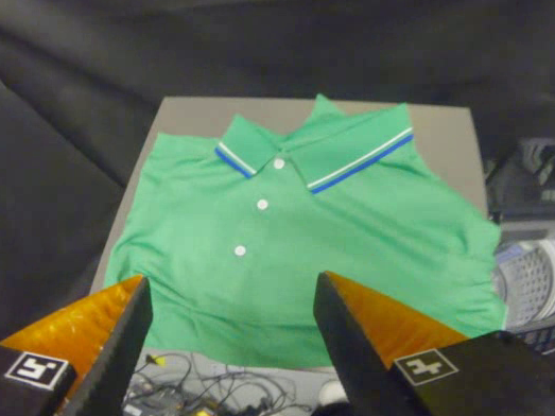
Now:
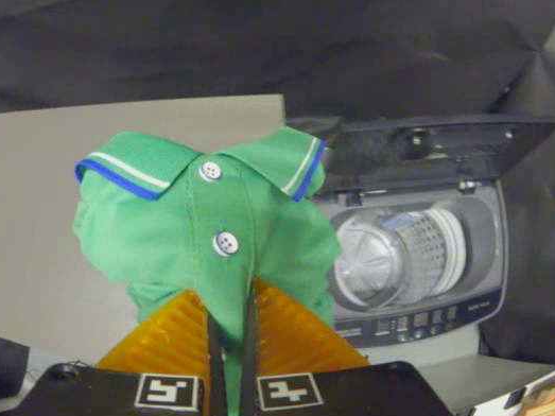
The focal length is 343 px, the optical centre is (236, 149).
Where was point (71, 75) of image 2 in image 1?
[209, 85]
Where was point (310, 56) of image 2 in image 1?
[443, 90]
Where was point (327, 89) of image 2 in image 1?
hidden
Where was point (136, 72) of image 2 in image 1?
[278, 90]
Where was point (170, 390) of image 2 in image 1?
on the gripper
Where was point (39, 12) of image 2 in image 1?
[194, 12]
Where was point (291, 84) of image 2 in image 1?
hidden
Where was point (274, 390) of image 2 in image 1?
on the gripper
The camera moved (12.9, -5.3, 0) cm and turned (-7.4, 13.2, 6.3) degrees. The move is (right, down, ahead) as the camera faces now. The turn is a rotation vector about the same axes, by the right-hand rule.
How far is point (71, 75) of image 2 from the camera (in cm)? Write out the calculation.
Same point in image 1: (209, 85)
Lens distortion: too large to triangulate
Depth ≈ 72.7 cm
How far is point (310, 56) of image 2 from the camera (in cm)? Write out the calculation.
Same point in image 1: (443, 90)
Lens distortion: too large to triangulate
Depth ≈ 76.1 cm
